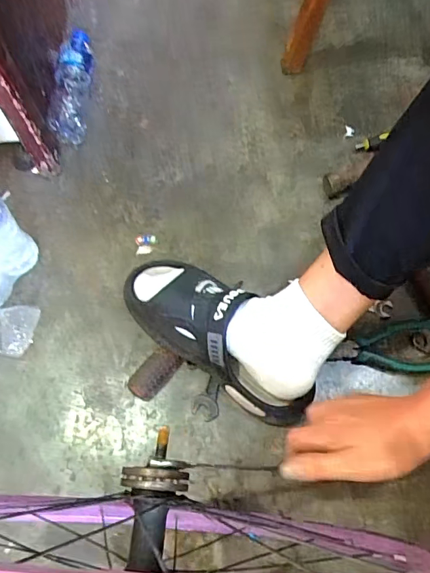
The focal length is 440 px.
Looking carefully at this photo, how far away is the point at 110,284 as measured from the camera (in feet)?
2.132

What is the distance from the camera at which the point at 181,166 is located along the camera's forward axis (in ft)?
2.395

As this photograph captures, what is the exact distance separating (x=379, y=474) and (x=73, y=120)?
2.158 feet

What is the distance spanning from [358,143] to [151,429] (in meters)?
0.542

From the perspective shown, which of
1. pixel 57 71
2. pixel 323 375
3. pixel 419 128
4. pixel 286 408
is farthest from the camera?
pixel 57 71

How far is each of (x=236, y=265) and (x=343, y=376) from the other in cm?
21.5

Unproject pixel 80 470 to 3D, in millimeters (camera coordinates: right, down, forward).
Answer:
(-167, 228, 551)

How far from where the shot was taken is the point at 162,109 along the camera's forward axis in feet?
2.523

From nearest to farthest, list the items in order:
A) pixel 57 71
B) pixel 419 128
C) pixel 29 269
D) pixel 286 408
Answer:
pixel 419 128 < pixel 286 408 < pixel 29 269 < pixel 57 71

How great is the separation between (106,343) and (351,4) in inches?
30.30

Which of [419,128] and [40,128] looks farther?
[40,128]

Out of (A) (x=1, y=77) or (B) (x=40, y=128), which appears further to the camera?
(B) (x=40, y=128)

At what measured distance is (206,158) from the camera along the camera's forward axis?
73.7 centimetres

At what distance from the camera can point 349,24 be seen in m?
0.865

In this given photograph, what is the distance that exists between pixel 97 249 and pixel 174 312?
0.687 feet

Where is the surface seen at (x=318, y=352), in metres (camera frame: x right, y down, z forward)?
(0.116, 0.074, 0.495)

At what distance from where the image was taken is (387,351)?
591mm

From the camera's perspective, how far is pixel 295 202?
2.290ft

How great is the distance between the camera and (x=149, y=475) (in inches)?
12.84

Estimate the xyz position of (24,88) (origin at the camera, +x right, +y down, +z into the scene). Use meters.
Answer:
(-0.265, -0.276, 0.617)

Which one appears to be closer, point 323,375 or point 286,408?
point 286,408

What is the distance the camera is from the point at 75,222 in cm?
68.8

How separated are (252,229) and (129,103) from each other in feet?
1.070
